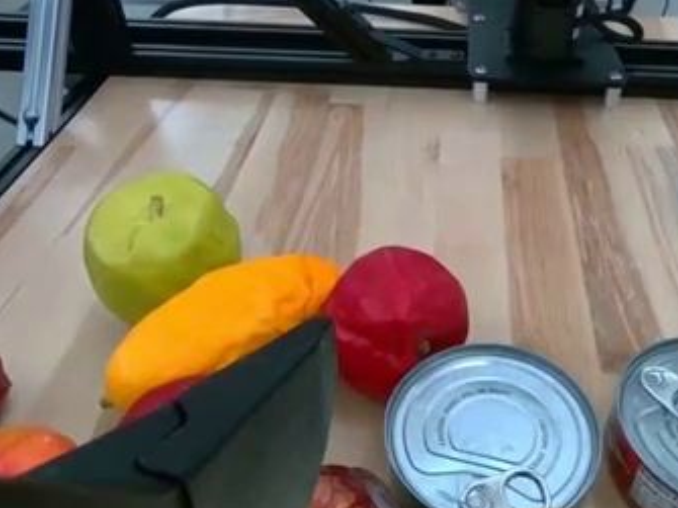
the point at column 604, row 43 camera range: 52.3 cm
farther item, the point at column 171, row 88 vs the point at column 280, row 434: the point at column 171, row 88
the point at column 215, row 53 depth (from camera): 56.5 cm
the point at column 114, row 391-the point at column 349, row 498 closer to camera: the point at column 349, row 498
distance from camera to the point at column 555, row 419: 26.1 cm
